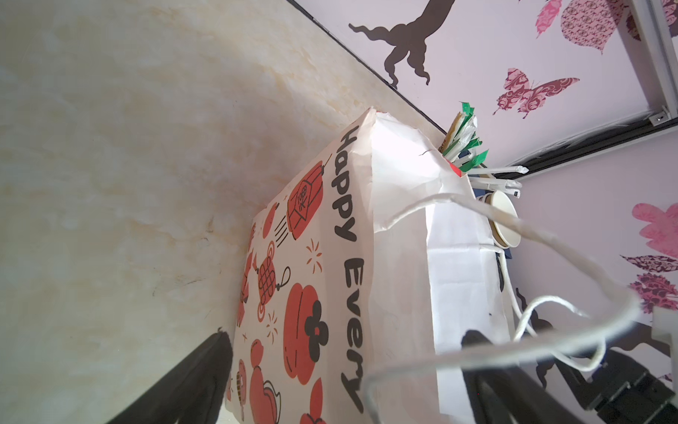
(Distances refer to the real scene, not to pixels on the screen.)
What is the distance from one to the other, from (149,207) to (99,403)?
17.5cm

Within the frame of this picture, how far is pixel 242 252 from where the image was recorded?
0.33 meters

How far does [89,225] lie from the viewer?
0.25 m

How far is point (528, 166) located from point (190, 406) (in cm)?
110.8

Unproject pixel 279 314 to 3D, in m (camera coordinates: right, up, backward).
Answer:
(-0.044, -0.072, -0.190)

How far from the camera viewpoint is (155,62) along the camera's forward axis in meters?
0.32

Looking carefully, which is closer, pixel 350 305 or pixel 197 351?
pixel 197 351

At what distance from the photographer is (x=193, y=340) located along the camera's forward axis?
28.1 cm

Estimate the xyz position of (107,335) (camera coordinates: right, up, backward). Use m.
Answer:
(-0.222, -0.110, -0.244)

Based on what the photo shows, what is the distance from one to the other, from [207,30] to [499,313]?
1.634 feet

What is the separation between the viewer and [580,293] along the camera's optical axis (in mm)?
679

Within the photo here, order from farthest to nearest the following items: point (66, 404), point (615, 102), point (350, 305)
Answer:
point (615, 102)
point (66, 404)
point (350, 305)

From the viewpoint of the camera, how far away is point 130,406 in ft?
0.21

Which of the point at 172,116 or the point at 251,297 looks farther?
the point at 172,116

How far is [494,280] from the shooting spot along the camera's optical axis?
19.7 cm

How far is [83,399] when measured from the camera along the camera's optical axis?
22.8 centimetres

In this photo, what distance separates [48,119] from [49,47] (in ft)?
0.26

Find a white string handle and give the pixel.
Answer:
(524, 231)
